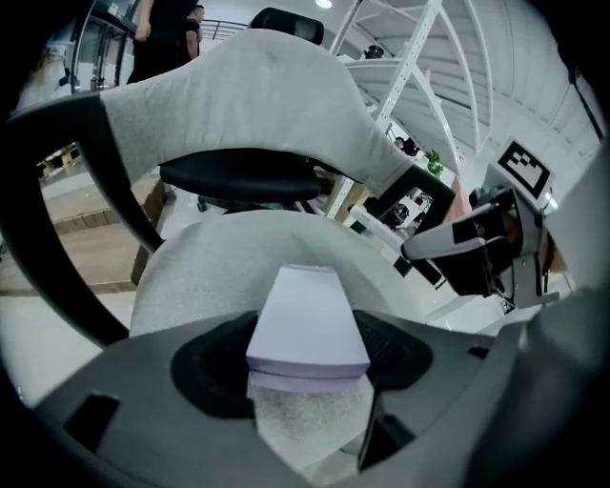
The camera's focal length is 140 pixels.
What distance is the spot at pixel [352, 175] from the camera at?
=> 32.7 cm
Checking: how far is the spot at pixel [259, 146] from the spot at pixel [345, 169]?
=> 20.8 cm
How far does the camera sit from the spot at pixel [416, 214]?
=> 110.4 cm
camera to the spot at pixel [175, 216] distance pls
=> 67.3 cm
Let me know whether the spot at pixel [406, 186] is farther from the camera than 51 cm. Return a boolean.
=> False
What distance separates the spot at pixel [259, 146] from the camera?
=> 26.8 cm
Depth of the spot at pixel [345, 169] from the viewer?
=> 32.4 cm
